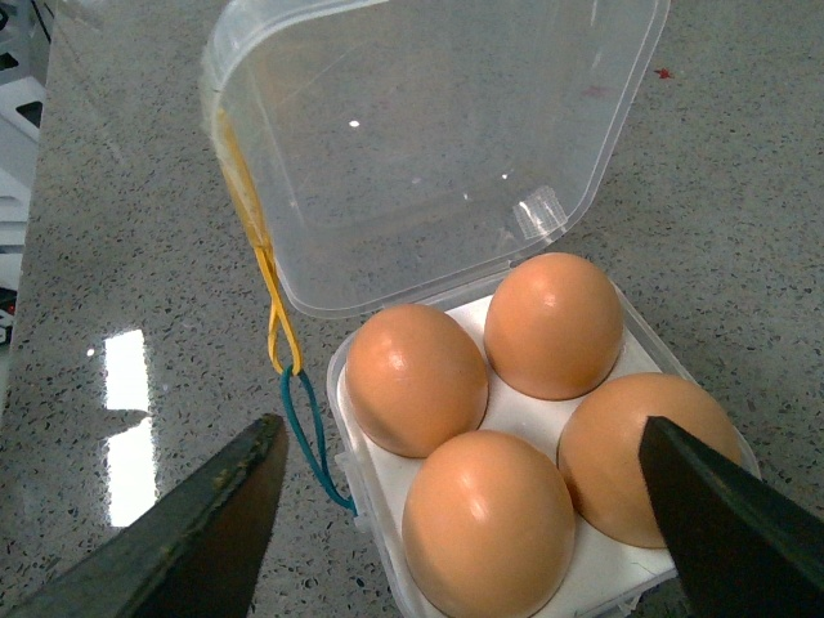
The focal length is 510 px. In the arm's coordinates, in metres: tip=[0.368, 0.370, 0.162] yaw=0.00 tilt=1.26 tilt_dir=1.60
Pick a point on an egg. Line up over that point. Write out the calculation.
Egg: at (488, 522)
Where the gripper would land: (454, 473)
Error right in the picture ≈ 0.007 m
Error up in the picture ≈ -0.010 m
Picture right, in the arm's axes = (cos(yaw), sin(yaw)) = (cos(0.00), sin(0.00)) = (1.000, 0.000)
Picture up, in the arm's axes = (-sin(yaw), cos(yaw)) = (0.000, 1.000)
Move = error right × picture right + error up × picture up = 0.007 × (1.000, 0.000) + (-0.010) × (0.000, 1.000) = (0.007, -0.010) m
Goal = tip + move = (0.368, 0.370) + (0.007, -0.010) = (0.375, 0.360) m
Distance to move = √(0.007² + (-0.010)²) = 0.012 m
Lined up before the move (within 0.02 m)? 0.012 < 0.02, so yes
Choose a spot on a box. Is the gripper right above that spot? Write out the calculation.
Box: at (522, 411)
Where the gripper would land: (454, 473)
Error right in the picture ≈ 0.021 m
Error up in the picture ≈ 0.030 m
Picture right, in the arm's axes = (cos(yaw), sin(yaw)) = (cos(0.00), sin(0.00)) = (1.000, 0.000)
Picture up, in the arm's axes = (-sin(yaw), cos(yaw)) = (0.000, 1.000)
Move = error right × picture right + error up × picture up = 0.021 × (1.000, 0.000) + 0.030 × (0.000, 1.000) = (0.021, 0.030) m
Goal = tip + move = (0.368, 0.370) + (0.021, 0.030) = (0.389, 0.400) m
Distance to move = √(0.021² + 0.030²) = 0.037 m
Lined up (within 0.02 m)? 0.037 ≥ 0.02, so no
